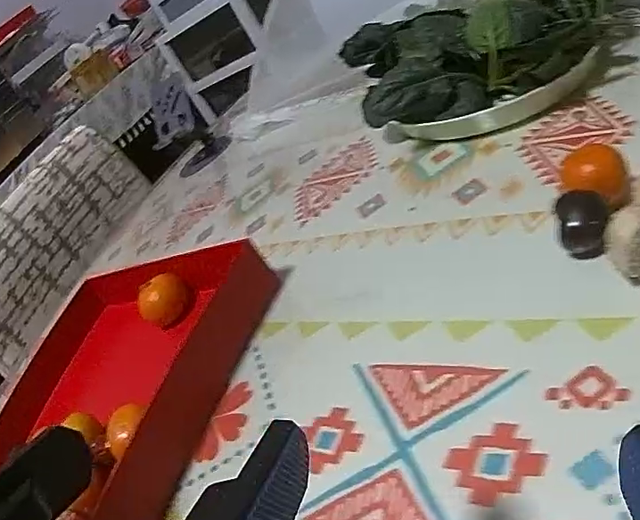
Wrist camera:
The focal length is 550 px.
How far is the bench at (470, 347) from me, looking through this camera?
Its depth is about 8.6 inches.
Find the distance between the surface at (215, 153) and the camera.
About 25.7 inches.
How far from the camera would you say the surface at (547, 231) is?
Maybe 9.6 inches.
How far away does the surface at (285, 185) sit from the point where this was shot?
Somewhere near 17.8 inches.
